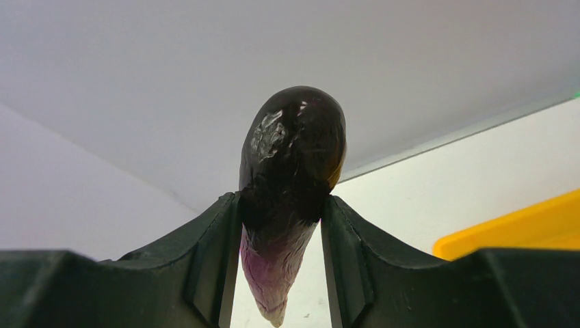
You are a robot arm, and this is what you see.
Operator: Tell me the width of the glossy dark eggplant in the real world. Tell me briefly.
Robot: Around 39 millimeters, I'd say.
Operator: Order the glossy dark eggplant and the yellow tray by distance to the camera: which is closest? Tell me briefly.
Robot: The glossy dark eggplant is closer.
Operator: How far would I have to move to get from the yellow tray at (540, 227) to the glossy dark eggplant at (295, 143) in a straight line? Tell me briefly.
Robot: Straight line: 394 millimeters.
